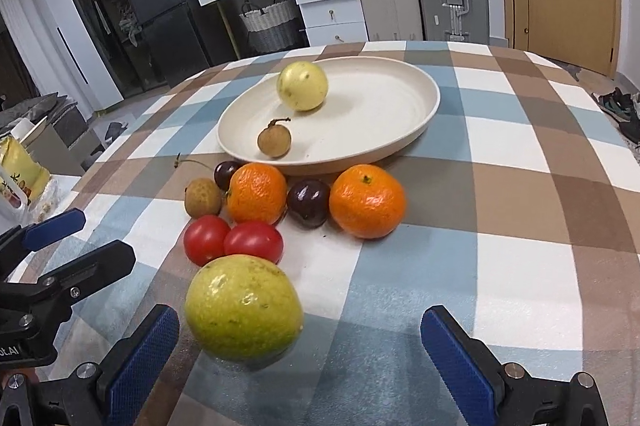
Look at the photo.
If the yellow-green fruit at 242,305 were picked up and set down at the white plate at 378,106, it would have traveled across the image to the right.
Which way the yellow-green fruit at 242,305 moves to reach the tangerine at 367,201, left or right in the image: right.
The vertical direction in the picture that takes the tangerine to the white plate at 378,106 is up.
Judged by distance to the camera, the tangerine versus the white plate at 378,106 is closer.
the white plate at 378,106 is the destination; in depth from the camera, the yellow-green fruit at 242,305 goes farther
